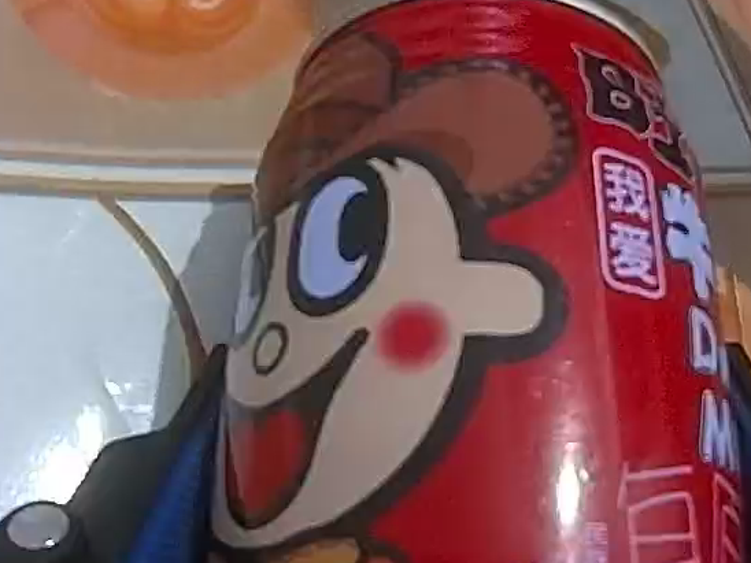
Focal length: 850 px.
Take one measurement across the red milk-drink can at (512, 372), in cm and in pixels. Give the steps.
Physical span: about 5.2 cm
Endpoints: (228, 372), (724, 372)
Span in pixels = 724 - 228 = 496 px
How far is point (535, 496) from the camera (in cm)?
6.7
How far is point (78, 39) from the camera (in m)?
0.14
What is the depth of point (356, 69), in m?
0.10
